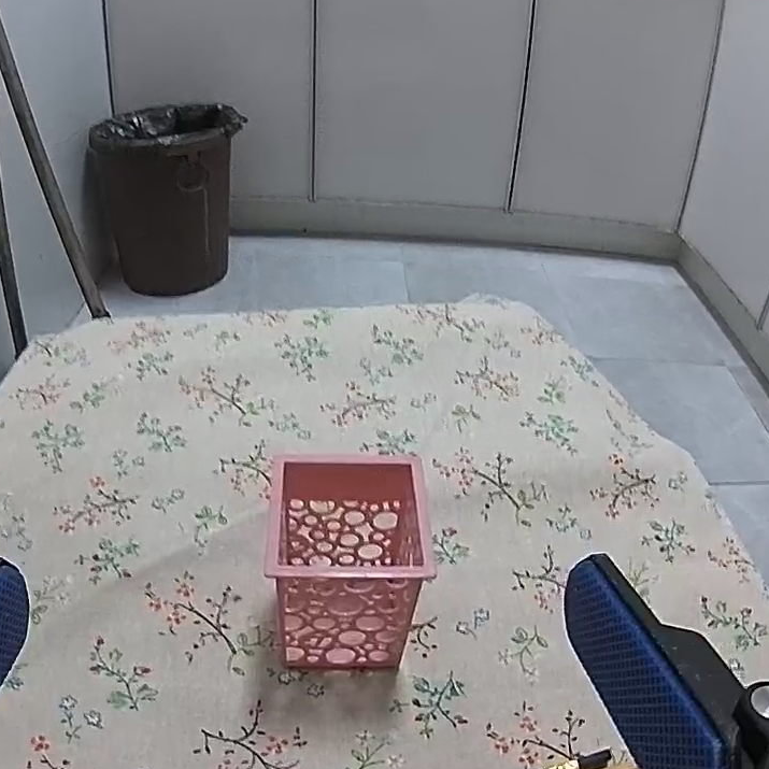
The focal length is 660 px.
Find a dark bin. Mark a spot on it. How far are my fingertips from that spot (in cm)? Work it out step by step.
Where the fingertips would meet: at (299, 553), depth: about 13.1 cm
Dark bin: at (166, 156), depth: about 100.8 cm
Forward = object depth - fingertip depth = 100.8 - 13.1 = 87.7 cm
Right of the fingertips: about -21.5 cm
Down from the fingertips: about -39.5 cm
Straight-line distance = sqrt(forward^2 + right^2 + down^2) = sqrt(87.7^2 + (-21.5)^2 + (-39.5)^2) = 98.6 cm
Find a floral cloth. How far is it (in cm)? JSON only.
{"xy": [147, 724], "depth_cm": 31.7}
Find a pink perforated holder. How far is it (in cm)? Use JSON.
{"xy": [339, 593], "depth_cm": 30.0}
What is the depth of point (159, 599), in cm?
38.4
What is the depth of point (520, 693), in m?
0.330
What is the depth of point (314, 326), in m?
0.594
